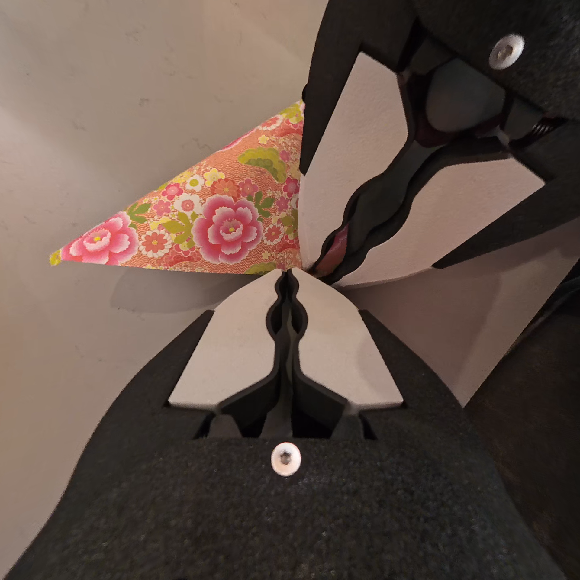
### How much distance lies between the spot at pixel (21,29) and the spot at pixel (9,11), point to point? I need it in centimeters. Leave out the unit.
2.0

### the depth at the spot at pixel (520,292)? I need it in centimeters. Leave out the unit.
14.4

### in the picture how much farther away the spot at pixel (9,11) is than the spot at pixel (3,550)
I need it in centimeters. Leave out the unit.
5.3

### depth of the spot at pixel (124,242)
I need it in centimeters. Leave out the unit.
10.5

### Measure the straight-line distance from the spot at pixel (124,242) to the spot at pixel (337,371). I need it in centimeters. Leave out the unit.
10.2

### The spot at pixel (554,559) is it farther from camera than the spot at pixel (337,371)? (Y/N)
Y.

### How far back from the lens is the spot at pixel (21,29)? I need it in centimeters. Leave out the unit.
17.4

